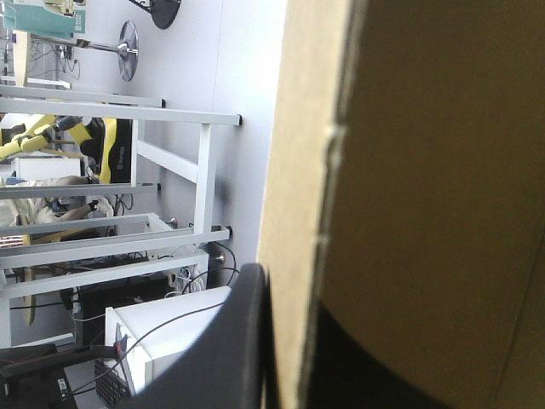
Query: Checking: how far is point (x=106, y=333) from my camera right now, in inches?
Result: 64.4in
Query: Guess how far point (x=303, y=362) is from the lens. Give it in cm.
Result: 7.1cm
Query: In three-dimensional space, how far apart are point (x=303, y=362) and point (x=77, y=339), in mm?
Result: 2180mm
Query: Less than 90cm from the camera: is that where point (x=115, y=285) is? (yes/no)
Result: no
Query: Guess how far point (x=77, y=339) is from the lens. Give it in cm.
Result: 194.3cm
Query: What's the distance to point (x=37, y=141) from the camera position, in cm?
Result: 256.5cm
